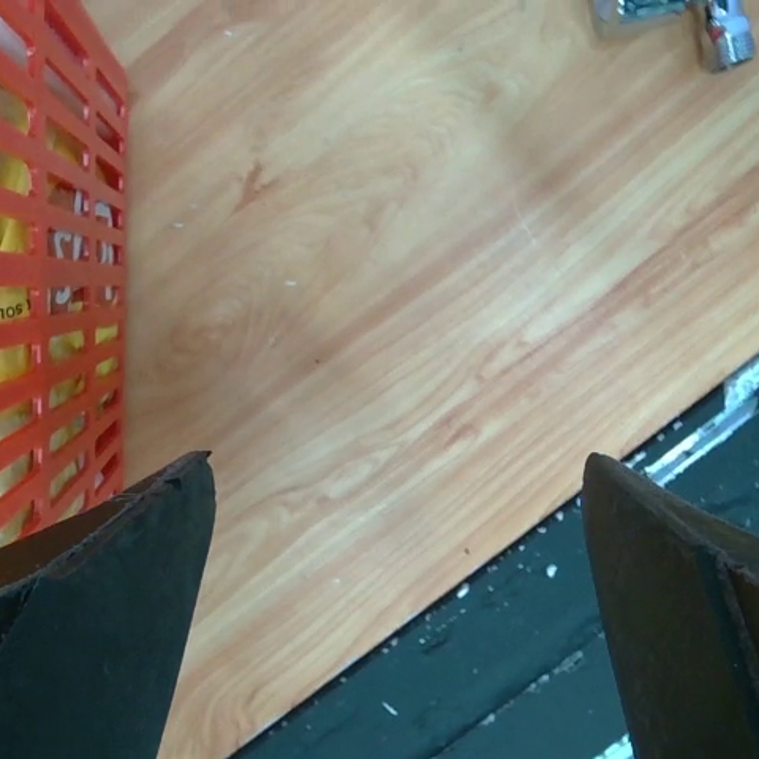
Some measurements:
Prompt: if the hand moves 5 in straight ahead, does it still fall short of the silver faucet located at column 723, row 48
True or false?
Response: true

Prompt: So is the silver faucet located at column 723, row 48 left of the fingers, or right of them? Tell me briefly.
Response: Right!

